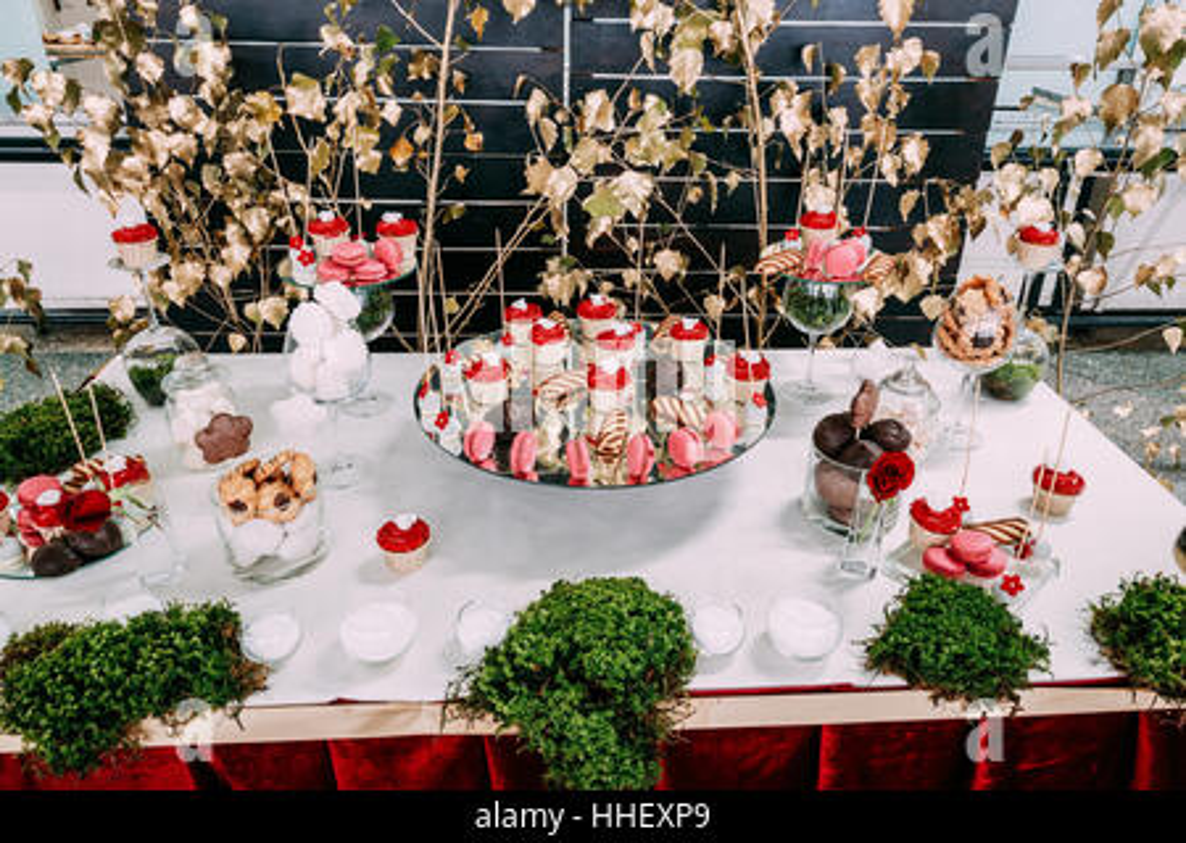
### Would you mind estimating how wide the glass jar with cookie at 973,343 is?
0.09 m

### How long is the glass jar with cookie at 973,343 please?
0.20 m

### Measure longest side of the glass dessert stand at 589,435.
0.40 m

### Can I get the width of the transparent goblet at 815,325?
0.08 m

